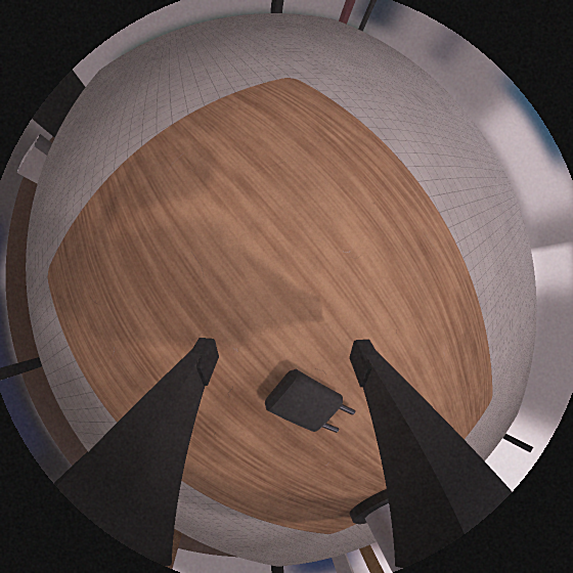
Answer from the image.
**Question:** What is the direct line distance between the surface at (263,239) and the charger near (305,402)? Tell me briefly.
**Answer:** Approximately 10.5 cm.

**Question:** Could you estimate how far the charger near (305,402) is from the camera? Answer in a sentence.
**Answer:** I'd say 10.2 cm.

**Question:** So how far away from us is the surface at (361,281) in this picture? Tell me briefly.
**Answer:** Maybe 12.2 cm.

**Question:** Which one is more in the foreground, the surface at (263,239) or the surface at (479,240)? Answer in a sentence.
**Answer:** The surface at (263,239) is nearer the lens.

**Question:** What's the distance from my viewpoint to the surface at (108,244)? Tell me briefly.
**Answer:** About 10.4 cm from the camera.

**Question:** Tell me how far into the scene the surface at (321,224) sits, measured from the camera. Answer in a sentence.
**Answer:** That's 12.1 cm.

**Question:** i need the depth for the surface at (102,312)
Answer in a sentence.
**Answer:** It's roughly 10.2 cm from the lens.

**Question:** Give me the depth of the surface at (320,199). Answer in a sentence.
**Answer:** It's about 12.2 cm away.

